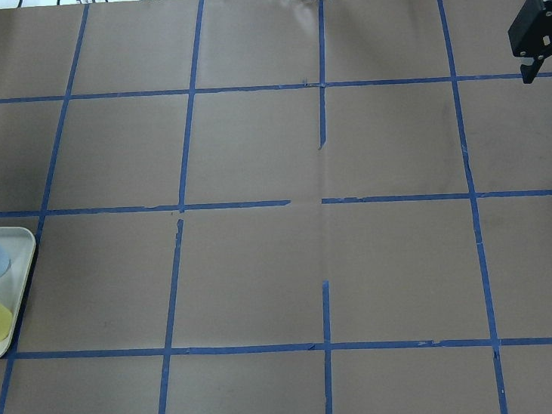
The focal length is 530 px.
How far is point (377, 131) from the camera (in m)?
0.937
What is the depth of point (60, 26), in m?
1.087
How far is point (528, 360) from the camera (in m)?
0.762
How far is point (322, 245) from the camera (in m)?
0.851
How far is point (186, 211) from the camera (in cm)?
89.7
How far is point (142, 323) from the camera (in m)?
0.812
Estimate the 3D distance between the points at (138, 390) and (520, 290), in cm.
59.0
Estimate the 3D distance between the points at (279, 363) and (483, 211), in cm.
40.7
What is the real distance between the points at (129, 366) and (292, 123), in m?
0.484
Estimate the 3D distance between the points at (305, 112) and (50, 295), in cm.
52.4
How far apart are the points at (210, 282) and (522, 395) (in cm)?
48.9
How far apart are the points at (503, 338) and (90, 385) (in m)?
0.612
